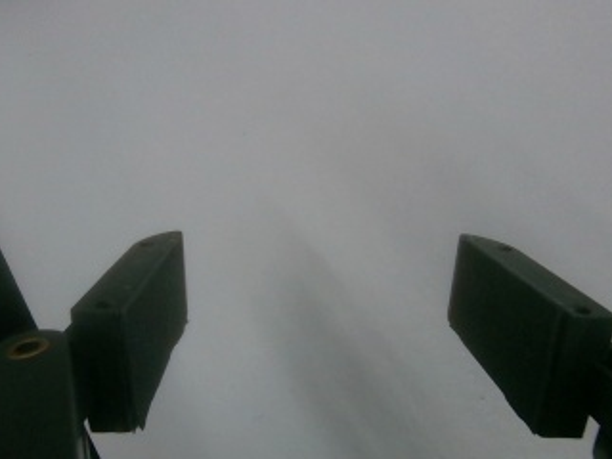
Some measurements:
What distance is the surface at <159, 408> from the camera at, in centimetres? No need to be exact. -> I'd estimate 15cm.
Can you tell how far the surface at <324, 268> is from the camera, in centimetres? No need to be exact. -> The surface at <324, 268> sits about 17cm away.
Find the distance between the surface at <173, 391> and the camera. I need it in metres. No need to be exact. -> Roughly 0.15m.
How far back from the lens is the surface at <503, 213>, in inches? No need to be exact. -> The depth is 7in.
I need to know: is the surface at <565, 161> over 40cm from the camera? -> No
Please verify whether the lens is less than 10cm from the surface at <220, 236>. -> No
